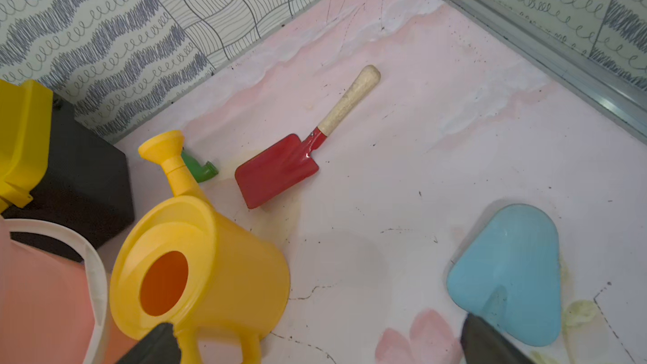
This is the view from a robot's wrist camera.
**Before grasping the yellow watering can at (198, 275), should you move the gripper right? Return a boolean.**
False

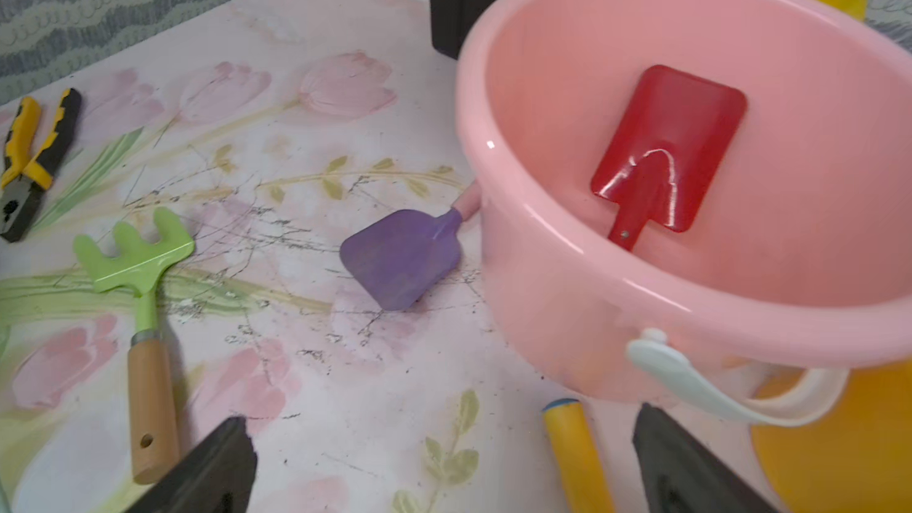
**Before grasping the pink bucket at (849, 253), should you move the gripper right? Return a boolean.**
True

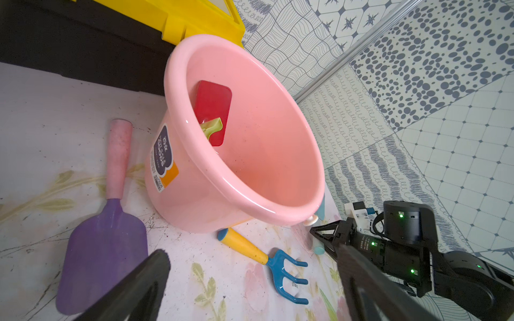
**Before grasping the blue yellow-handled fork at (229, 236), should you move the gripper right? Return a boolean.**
False

